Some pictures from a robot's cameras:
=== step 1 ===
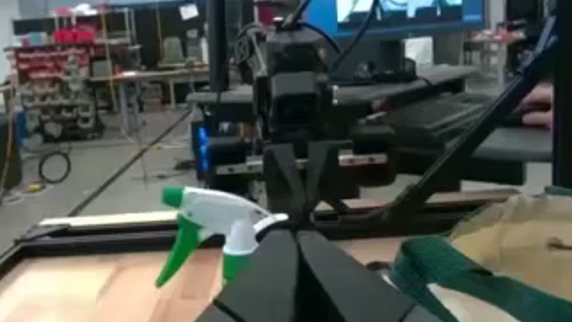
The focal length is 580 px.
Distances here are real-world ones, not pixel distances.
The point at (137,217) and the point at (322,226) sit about 0.202 m from each other.
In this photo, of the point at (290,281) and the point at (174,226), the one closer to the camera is the point at (290,281).
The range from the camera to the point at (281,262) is 0.091 m.
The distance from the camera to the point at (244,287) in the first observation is 0.081 m.
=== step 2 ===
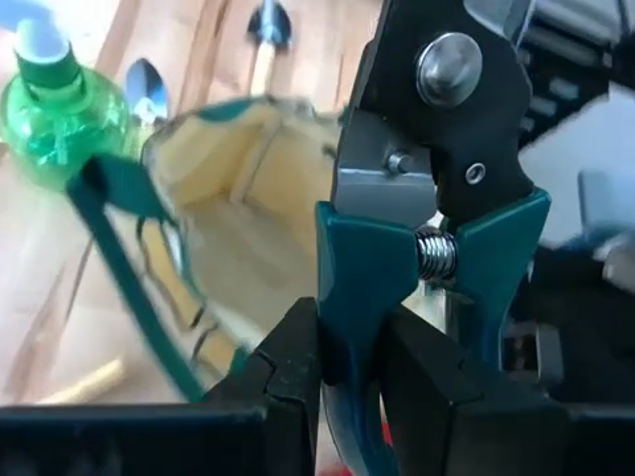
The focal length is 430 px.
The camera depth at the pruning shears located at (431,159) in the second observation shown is 0.092 m.
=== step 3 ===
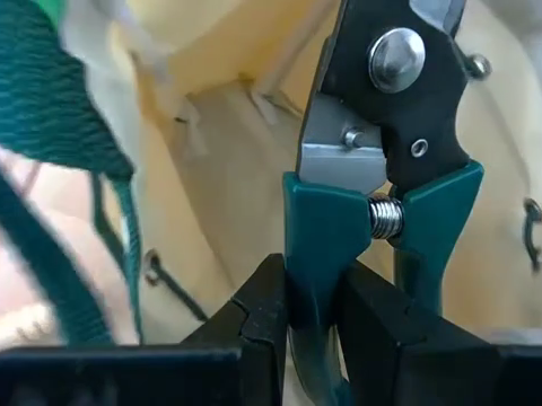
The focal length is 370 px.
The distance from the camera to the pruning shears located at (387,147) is 0.092 m.
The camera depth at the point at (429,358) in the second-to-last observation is 0.073 m.
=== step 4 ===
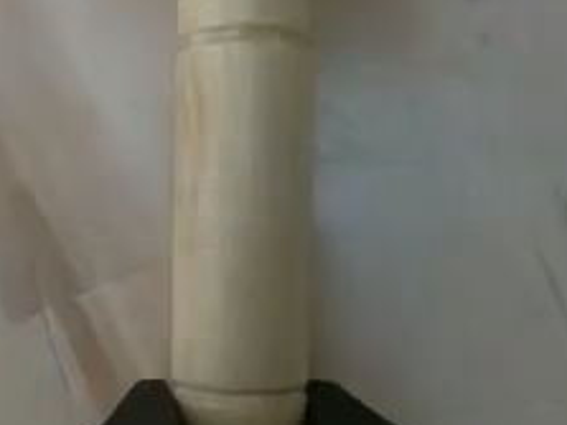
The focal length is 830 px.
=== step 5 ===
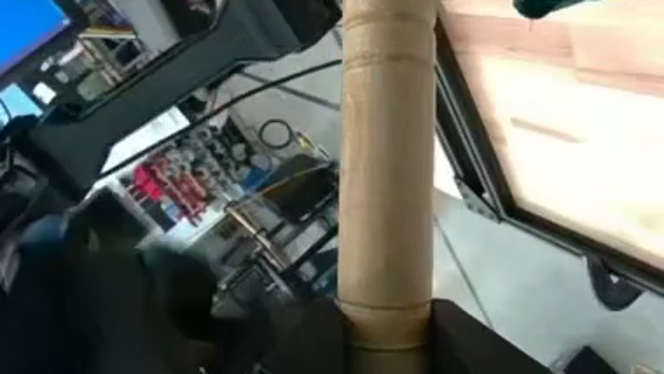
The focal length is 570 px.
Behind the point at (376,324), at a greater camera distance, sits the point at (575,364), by 3.105 m.
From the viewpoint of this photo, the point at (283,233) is 4.914 m away.
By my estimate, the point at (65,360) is 0.139 m from the camera.
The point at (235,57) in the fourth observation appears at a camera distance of 0.094 m.
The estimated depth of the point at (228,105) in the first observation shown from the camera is 0.566 m.
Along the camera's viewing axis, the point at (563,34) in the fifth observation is 0.444 m out.
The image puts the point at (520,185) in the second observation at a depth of 0.096 m.
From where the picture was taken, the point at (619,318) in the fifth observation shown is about 2.679 m away.
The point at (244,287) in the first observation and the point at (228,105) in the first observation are 0.493 m apart.
